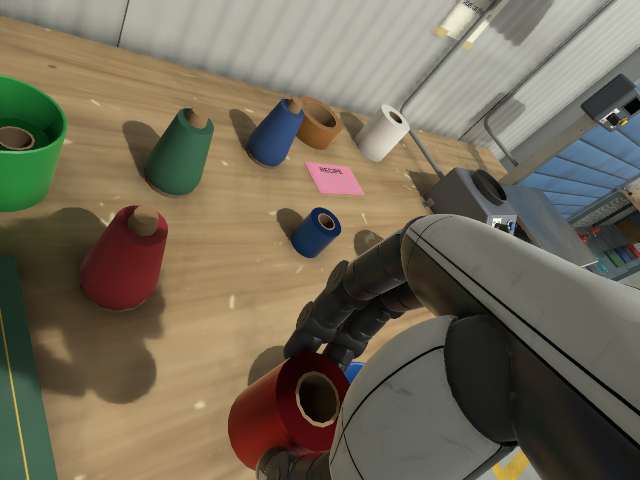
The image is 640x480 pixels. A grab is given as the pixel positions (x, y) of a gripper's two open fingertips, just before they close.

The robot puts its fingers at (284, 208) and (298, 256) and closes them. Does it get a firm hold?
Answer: No

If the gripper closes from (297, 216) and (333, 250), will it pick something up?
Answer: Yes

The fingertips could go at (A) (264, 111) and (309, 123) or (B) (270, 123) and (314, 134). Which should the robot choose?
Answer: A

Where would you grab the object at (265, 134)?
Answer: [[269, 101], [301, 134]]

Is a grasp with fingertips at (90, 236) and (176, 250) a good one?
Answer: Yes

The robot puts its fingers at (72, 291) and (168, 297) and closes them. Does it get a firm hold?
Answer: No

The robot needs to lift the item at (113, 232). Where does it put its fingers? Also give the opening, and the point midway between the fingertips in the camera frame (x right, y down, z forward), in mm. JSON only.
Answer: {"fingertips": [[91, 228], [174, 256]], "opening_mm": 70, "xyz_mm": [-163, 3, 334]}

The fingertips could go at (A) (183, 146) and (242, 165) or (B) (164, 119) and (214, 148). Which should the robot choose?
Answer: B

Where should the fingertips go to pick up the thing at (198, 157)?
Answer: [[160, 120], [217, 149]]

